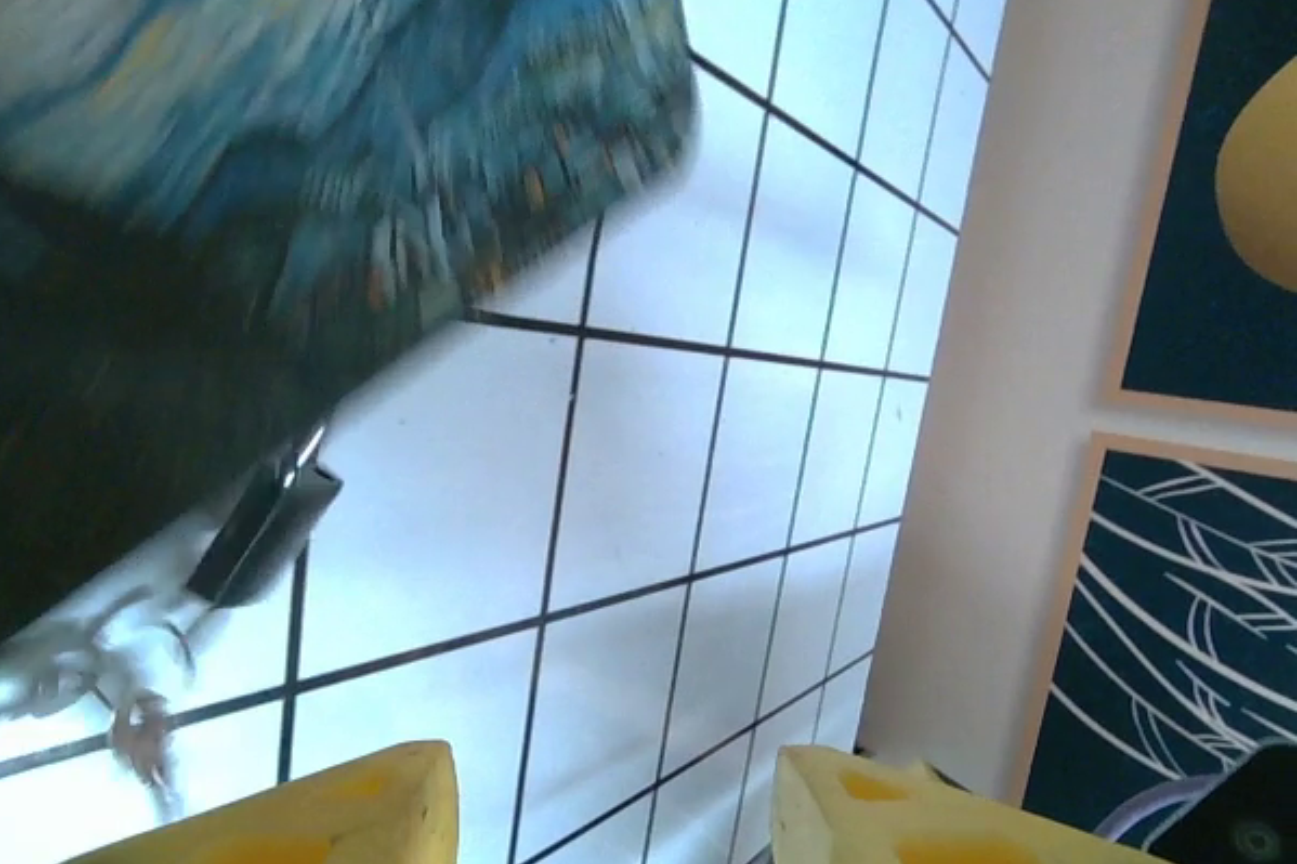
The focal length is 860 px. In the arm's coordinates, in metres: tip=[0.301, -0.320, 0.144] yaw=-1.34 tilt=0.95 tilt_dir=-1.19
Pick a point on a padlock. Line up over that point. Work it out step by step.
Padlock: at (258, 527)
Where the gripper would land: (66, 519)
Error right in the picture ≈ 0.037 m
Error up in the picture ≈ -0.012 m
Picture right, in the arm's axes = (cos(yaw), sin(yaw)) = (cos(-1.34), sin(-1.34)) = (0.229, -0.973)
Picture up, in the arm's axes = (-sin(yaw), cos(yaw)) = (0.973, 0.229)
Move = error right × picture right + error up × picture up = 0.037 × (0.229, -0.973) + (-0.012) × (0.973, 0.229) = (-0.003, -0.039) m
New position = tip + move = (0.301, -0.320) + (-0.003, -0.039) = (0.298, -0.359) m
Length of the move = √((-0.003)² + (-0.039)²) = 0.039 m
Lined up to begin with (within 0.02 m)? 0.039 ≥ 0.02, so no
